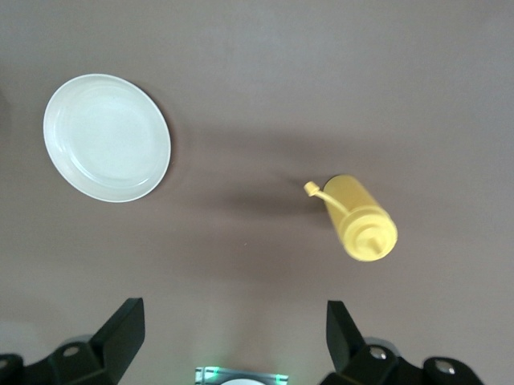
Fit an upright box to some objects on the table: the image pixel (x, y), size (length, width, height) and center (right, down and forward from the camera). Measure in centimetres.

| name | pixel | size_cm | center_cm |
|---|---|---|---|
| yellow squeeze bottle | [366, 232] | [12.4, 6.0, 17.5] | [11.2, -0.4, 42.1] |
| white plate | [106, 137] | [19.3, 19.3, 2.0] | [-23.4, -8.2, 49.4] |

